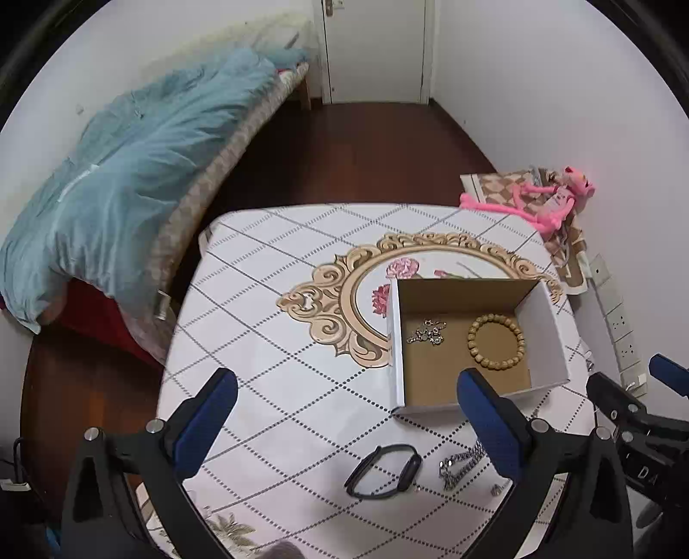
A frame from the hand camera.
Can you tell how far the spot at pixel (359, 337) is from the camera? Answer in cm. 29.4cm.
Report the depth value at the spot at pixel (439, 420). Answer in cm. 23.8cm.
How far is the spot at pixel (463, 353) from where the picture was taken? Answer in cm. 27.4cm.
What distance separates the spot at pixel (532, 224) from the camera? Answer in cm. 66.4cm.
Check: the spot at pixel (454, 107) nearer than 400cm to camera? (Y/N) Y.
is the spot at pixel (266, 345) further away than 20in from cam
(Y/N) N.
